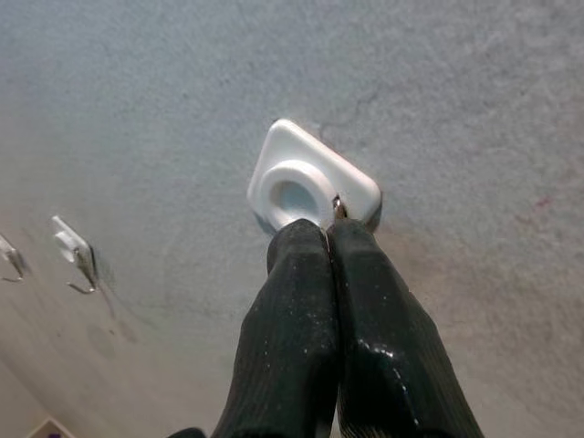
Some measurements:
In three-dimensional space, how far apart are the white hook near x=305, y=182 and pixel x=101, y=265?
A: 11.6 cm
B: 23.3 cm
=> B
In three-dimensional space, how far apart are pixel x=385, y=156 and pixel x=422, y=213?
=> 1.9 cm
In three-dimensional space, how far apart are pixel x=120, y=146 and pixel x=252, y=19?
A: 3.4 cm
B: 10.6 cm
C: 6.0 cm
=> B
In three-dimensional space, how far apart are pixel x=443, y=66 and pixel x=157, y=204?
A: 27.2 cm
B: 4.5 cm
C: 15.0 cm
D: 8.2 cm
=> C
